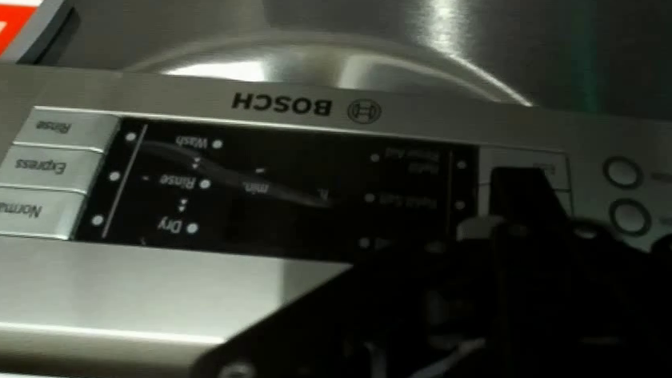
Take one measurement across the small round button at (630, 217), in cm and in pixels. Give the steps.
True size ≈ 1.3 cm
Endpoints: (610, 217), (650, 217)
Size in the image = 650 − 610 = 40 px
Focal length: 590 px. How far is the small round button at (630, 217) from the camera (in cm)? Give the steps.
Distance from the camera = focal length × true size ÷ size in the image = 590 × 1.3 ÷ 40 = 19.2 cm
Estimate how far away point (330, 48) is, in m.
0.251
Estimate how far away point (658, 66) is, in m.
0.256
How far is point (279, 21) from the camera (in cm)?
26.2
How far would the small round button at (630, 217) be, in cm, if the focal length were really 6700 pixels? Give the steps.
Distance from the camera = focal length × true size ÷ size in the image = 6700 × 1.3 ÷ 40 = 217.8 cm
